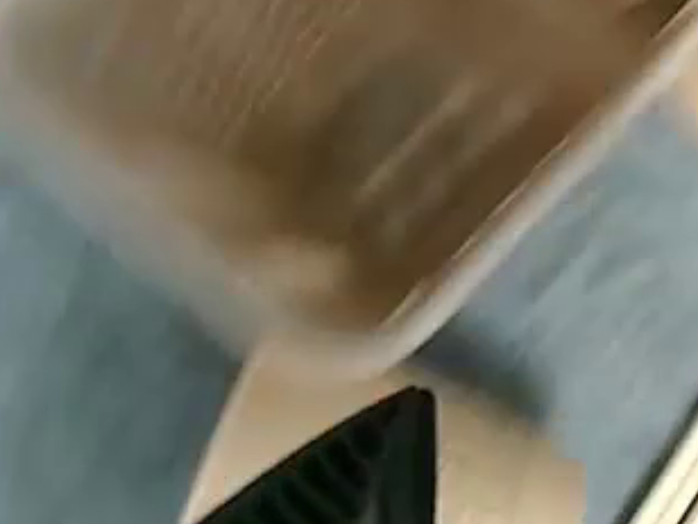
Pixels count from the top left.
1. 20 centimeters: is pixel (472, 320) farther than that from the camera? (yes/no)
Yes
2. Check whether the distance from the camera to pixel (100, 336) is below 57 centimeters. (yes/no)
Yes
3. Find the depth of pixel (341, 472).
Its depth is about 11.2 centimeters.
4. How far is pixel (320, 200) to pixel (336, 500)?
I get 18.0 centimeters.
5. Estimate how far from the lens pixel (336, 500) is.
Depth: 10.8 centimeters.
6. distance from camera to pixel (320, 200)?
Maybe 28.3 centimeters.
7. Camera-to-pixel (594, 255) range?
It's about 28.9 centimeters away.
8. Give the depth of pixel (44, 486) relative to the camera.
The depth is 30.4 centimeters.
